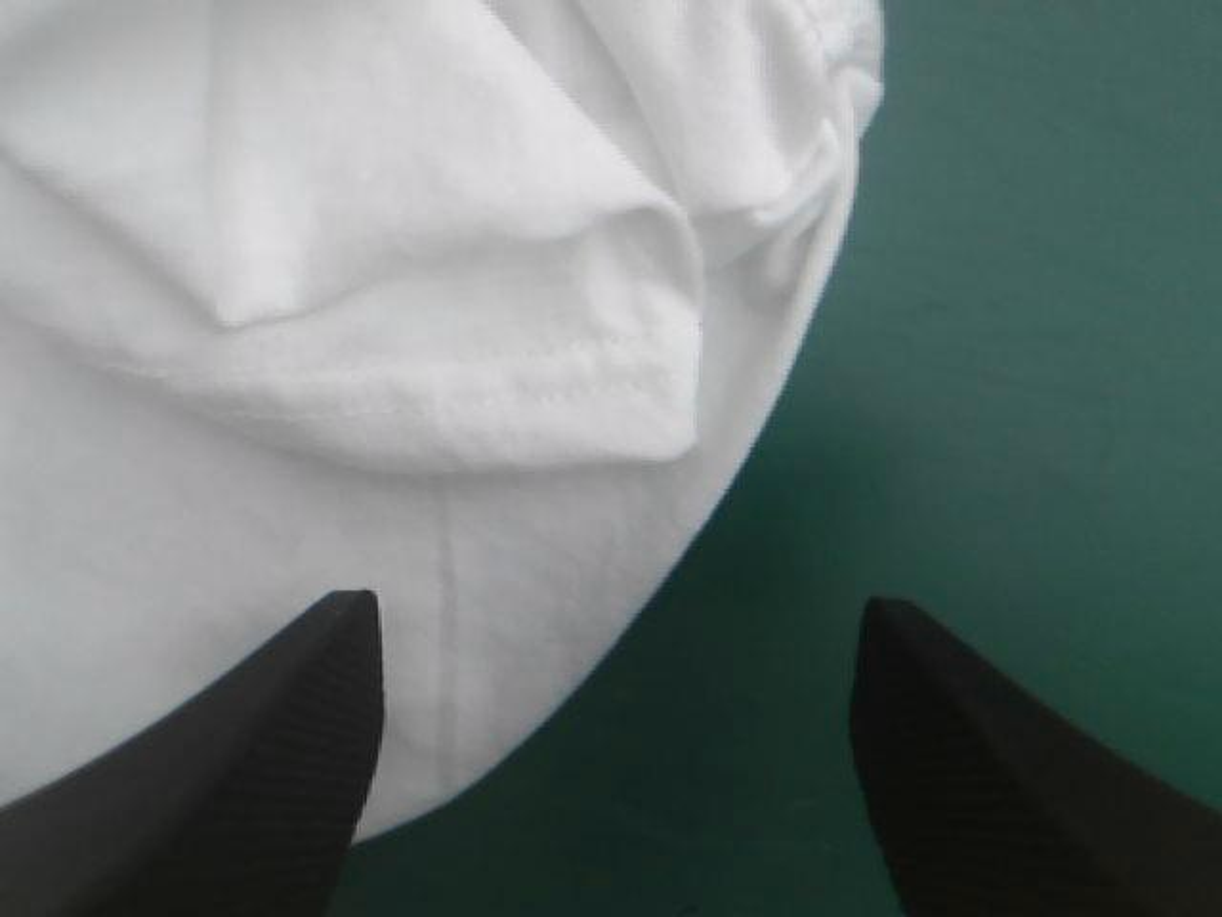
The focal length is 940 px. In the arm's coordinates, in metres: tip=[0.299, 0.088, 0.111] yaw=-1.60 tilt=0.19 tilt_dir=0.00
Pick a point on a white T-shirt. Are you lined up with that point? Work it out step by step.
White T-shirt: pixel (380, 285)
Going straight down, the gripper lands at: (618, 594)
Offset right in the image ≈ -0.033 m
Offset up in the image ≈ 0.047 m
Image right, in the arm's axes = (cos(yaw), sin(yaw)) = (cos(-1.60), sin(-1.60)) = (-0.029, -1.000)
Image up, in the arm's axes = (-sin(yaw), cos(yaw)) = (1.000, -0.029)
Move = offset right · image right + offset up · image up = -0.033 · (-0.029, -1.000) + 0.047 · (1.000, -0.029) = (0.048, 0.032) m
Goal = tip + move = (0.299, 0.088) + (0.048, 0.032) = (0.347, 0.120) m
Length of the move = √(0.048² + 0.032²) = 0.058 m
Lined up (within 0.02 m)? 0.058 ≥ 0.02, so no
